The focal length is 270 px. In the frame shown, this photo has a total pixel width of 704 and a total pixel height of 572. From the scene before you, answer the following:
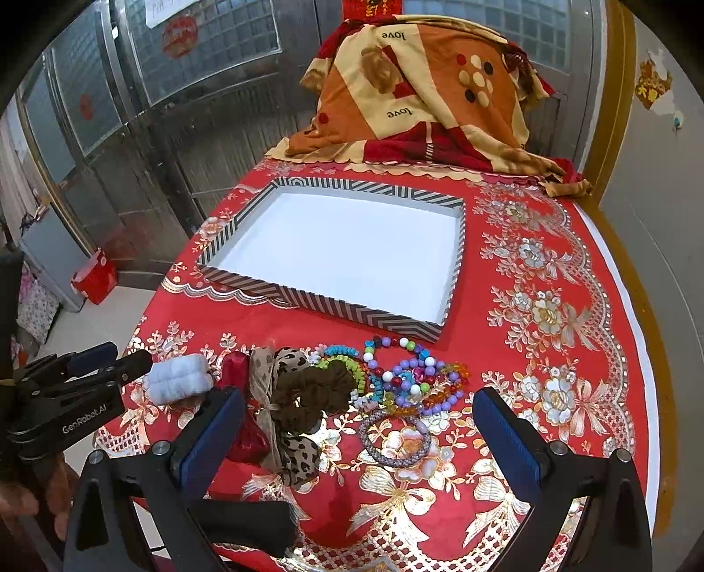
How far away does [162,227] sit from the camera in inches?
45.05

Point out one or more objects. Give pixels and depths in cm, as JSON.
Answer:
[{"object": "red floral tablecloth", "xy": [549, 246], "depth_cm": 33.9}, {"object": "striped tray", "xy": [307, 299], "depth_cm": 28.4}]

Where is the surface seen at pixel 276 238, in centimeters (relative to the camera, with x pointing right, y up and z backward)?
(-11.6, 10.9, -38.3)

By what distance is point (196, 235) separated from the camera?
0.402 meters

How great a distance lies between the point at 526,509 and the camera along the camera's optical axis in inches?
6.31

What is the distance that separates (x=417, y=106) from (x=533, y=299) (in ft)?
1.654

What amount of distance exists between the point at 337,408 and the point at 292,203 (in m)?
0.349

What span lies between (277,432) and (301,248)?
9.69 inches

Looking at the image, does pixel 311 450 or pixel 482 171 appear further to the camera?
pixel 482 171

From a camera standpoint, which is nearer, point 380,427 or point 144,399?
point 380,427

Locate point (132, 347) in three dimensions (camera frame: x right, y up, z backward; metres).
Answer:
(-0.317, -0.050, -0.288)

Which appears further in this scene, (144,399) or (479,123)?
(479,123)

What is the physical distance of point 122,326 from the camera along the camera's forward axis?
54.87 inches

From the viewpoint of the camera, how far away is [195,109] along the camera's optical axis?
66.1cm

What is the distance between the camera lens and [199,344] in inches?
11.58

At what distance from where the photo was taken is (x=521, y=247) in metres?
0.340

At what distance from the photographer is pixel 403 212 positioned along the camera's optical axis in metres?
0.392

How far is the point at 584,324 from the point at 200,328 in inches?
19.60
